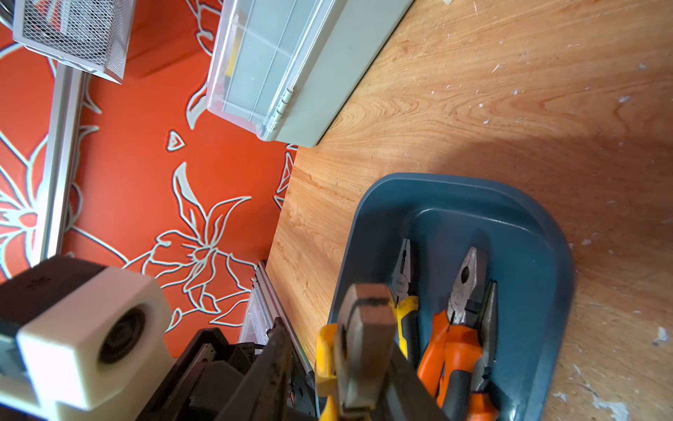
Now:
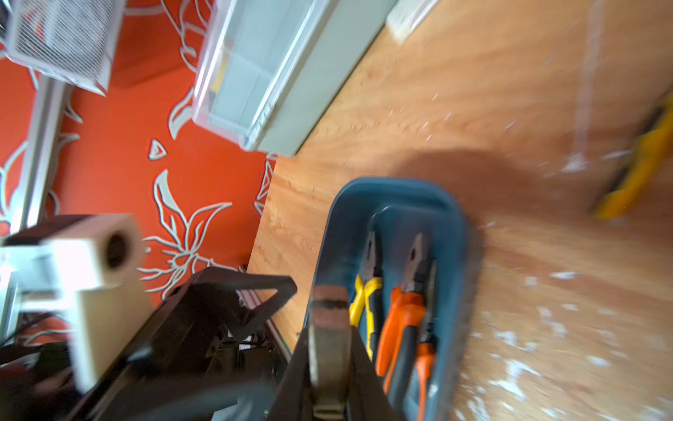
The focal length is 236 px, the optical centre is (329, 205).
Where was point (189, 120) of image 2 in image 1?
[205, 109]
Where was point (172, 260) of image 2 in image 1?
[193, 254]
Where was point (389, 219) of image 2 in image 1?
[429, 224]
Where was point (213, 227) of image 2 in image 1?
[232, 220]
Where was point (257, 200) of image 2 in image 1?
[276, 193]
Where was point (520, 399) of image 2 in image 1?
out of view
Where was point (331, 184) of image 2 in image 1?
[356, 178]
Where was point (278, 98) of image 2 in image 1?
[297, 80]
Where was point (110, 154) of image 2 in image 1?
[129, 146]
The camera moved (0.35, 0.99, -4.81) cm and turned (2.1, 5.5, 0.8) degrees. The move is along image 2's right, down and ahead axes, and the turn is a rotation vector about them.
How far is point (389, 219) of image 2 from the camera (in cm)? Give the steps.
Match in image 1: (429, 224)
Lens distortion: small
Without the rotation = (429, 224) rotated by (-2.1, -5.5, -0.8) degrees = (404, 231)
Disparity in x = 404 − 389 = 15 px
Pixels from centre = 404 − 329 = 75 px
Depth = (focal length × move right − pixels from centre × move ahead) / disparity = (236 × 0.35 − 75 × (-4.81)) / 15 = (82.6 − (-360.75)) / 15 = 443.35 / 15 = 29.6 cm
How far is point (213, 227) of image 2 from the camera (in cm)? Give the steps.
Match in image 1: (232, 220)
Lens distortion: small
Without the rotation = (232, 220) rotated by (-2.1, -5.5, -0.8) degrees = (204, 231)
Disparity in x = 204 − 213 = -9 px, too small to triangulate
Depth by eye ≈ 62.9 cm
